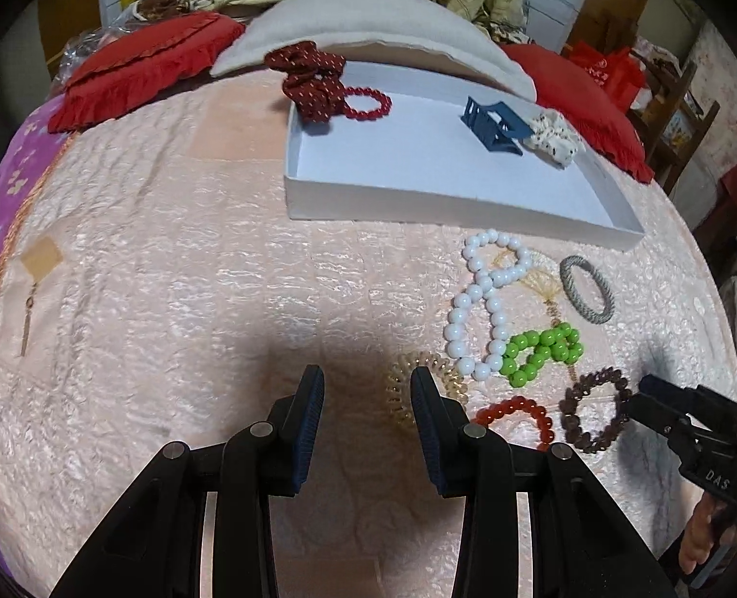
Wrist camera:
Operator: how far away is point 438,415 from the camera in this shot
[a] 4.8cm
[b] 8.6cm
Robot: b
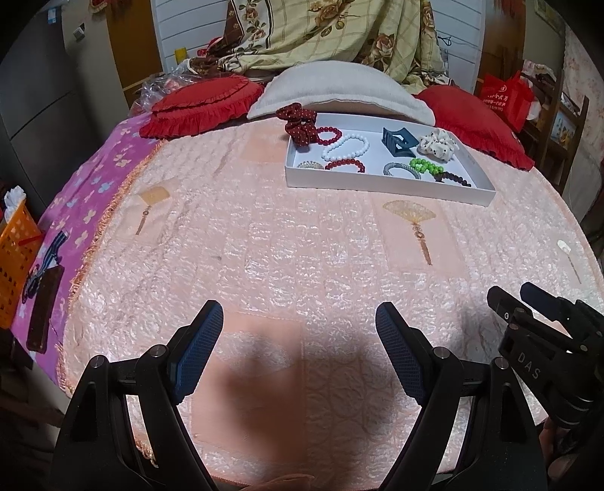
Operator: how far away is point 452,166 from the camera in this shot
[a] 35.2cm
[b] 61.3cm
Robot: a
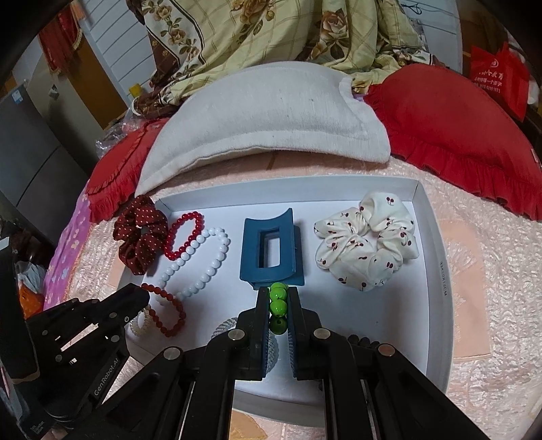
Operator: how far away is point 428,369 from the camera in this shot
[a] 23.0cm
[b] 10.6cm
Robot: b
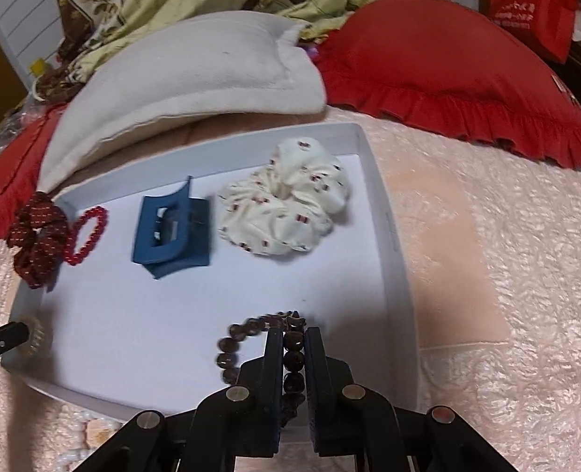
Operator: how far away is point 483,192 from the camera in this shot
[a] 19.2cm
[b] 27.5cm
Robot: a
